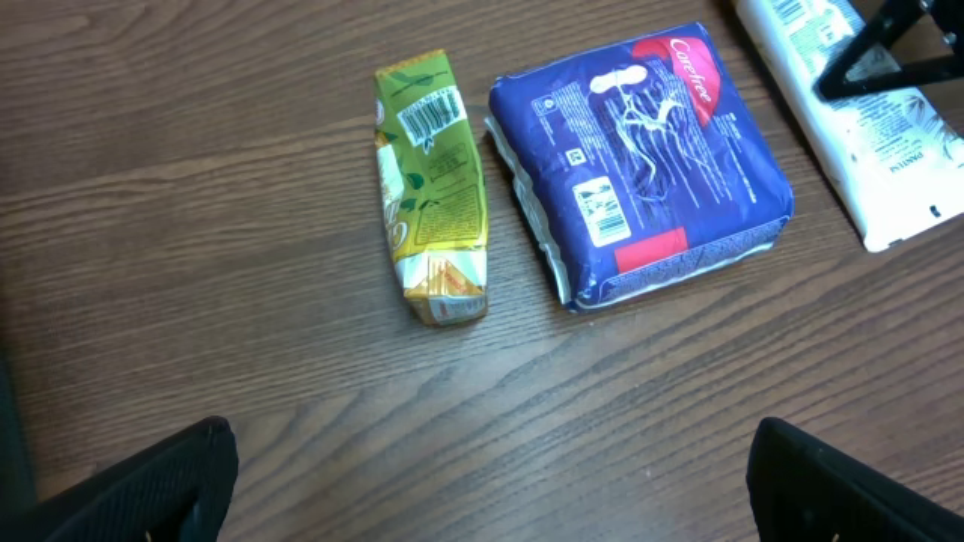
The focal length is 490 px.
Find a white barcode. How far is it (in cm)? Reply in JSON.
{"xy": [597, 197], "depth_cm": 23.7}
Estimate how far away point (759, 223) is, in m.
0.24
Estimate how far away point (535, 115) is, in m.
0.25
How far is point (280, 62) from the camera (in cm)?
31.6
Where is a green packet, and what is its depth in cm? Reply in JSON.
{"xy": [430, 164], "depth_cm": 24.0}
